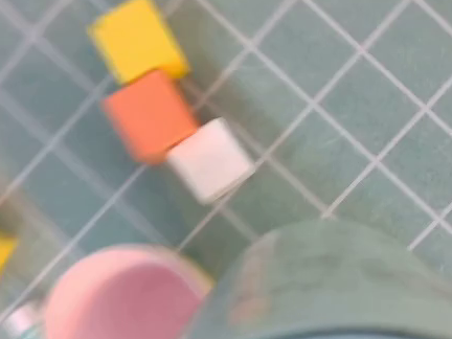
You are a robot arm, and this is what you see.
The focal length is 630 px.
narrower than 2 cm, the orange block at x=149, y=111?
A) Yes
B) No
B
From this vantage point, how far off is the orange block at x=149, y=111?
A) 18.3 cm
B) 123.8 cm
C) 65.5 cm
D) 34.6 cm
D
